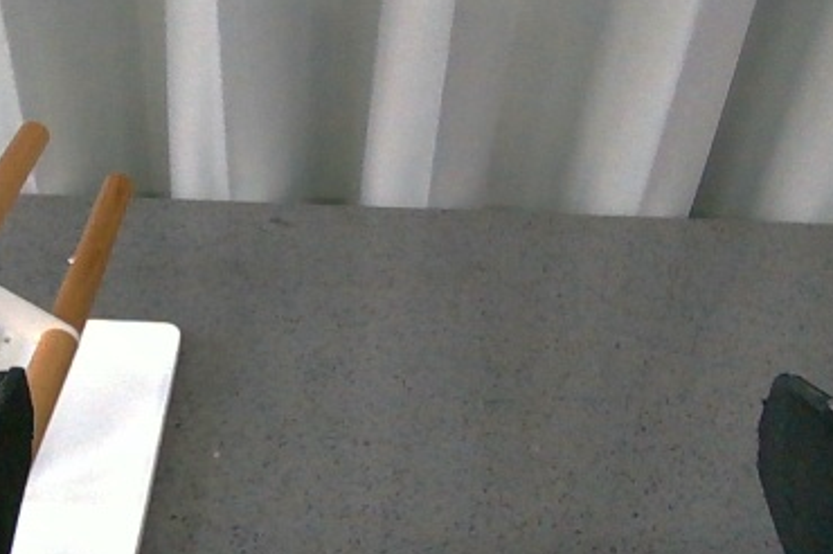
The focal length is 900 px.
Based on the wrist camera, what up or down move of the end effector aligns it with the white board near (86, 546)? Give it in cm. Just the number. Count up as positive.
=> -25.0
Range to the white board near (86, 546)? Give it in cm. Just the number.
=> 39.2
Is the white board near (86, 546) on the left or right of the gripper as seen in the photo?
=> left
